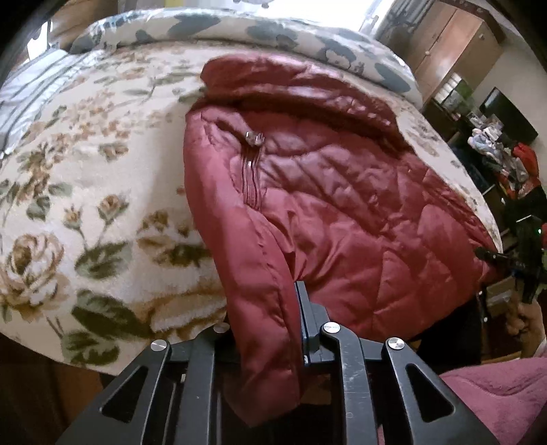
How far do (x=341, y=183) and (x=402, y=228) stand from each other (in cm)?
9.3

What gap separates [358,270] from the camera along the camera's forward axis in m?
0.170

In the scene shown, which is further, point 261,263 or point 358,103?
point 358,103

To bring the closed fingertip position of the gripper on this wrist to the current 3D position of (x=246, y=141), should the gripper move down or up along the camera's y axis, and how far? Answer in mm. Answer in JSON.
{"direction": "up", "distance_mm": 134}

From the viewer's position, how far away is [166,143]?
25.6 cm

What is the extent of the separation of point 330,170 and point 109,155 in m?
0.309

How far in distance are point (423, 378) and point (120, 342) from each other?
192mm

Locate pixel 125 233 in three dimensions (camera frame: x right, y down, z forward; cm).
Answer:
(-13.9, 0.5, 16.3)

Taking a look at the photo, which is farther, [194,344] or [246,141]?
[246,141]

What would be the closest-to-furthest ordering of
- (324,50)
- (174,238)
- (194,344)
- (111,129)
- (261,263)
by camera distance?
(194,344) → (261,263) → (174,238) → (111,129) → (324,50)

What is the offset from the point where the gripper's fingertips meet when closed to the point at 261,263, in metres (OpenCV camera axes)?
(-0.007, -0.017, -0.028)

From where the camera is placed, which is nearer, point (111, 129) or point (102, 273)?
point (102, 273)

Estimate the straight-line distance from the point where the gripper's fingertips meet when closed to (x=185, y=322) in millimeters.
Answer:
80

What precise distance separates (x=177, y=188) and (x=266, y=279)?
16.5 cm

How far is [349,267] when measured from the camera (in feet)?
0.559

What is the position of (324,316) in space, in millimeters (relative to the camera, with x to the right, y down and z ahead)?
(22, 40, 90)

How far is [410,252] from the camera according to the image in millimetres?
202

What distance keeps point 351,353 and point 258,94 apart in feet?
1.122

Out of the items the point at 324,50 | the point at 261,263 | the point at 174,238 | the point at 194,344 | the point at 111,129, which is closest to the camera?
the point at 194,344

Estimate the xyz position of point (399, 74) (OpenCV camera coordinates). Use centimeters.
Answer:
(74.6, -92.4, 87.5)

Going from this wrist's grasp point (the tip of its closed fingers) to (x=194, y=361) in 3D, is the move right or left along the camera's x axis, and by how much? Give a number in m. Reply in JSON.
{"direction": "left", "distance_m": 0.028}

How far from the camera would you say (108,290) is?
0.131m

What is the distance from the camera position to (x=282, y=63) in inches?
11.81

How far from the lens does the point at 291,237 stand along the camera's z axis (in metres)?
0.168

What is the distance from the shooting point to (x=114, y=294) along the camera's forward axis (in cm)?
13.2

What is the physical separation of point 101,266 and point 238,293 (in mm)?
144

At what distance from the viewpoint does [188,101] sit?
33.5cm
